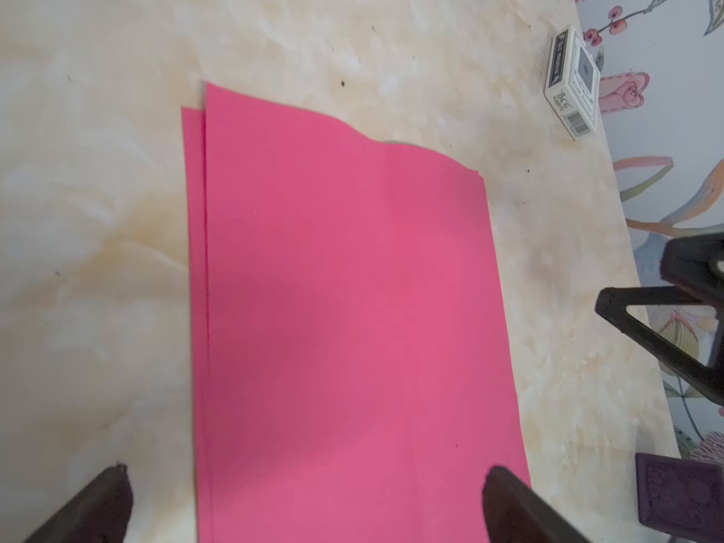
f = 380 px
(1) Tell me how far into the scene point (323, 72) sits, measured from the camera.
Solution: Estimated at 0.200 m.
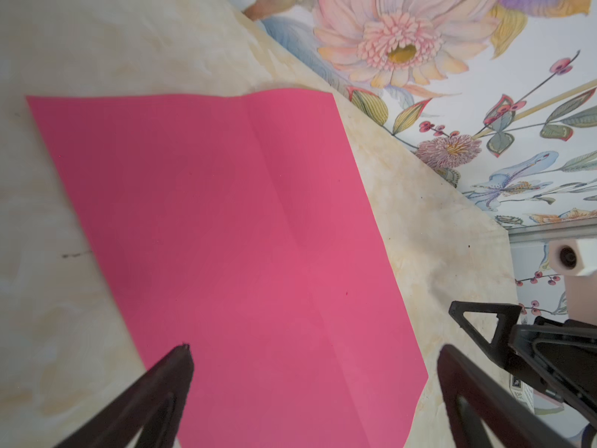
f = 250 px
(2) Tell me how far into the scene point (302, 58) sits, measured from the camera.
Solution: Estimated at 0.223 m.
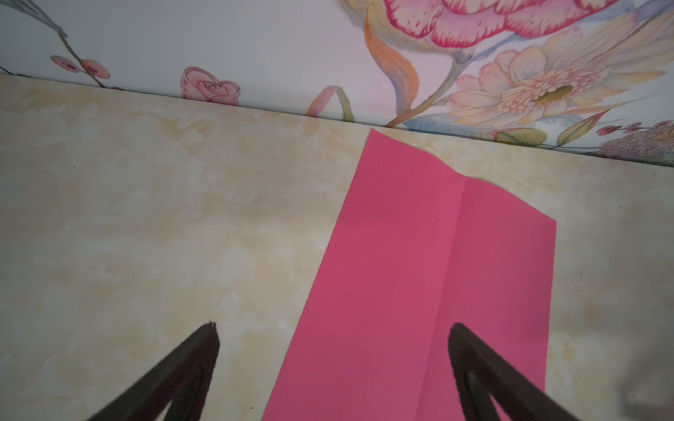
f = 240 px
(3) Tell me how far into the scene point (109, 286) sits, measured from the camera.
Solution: Estimated at 0.161 m.
